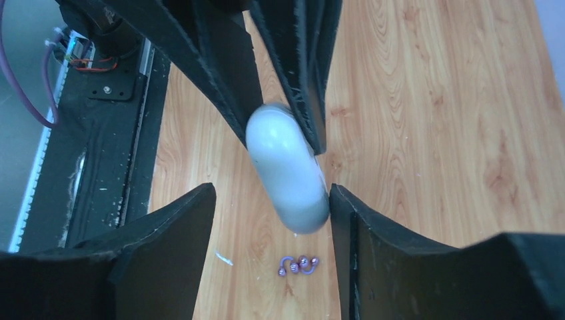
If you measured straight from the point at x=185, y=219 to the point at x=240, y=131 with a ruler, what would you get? Around 4.8 cm.
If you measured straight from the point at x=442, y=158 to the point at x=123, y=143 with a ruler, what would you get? Around 50.5 cm.
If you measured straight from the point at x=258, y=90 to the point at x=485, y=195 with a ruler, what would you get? Around 46.9 cm.
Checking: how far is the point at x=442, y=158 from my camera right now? Around 46.8 cm.
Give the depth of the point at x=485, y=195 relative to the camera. Around 45.7 cm.
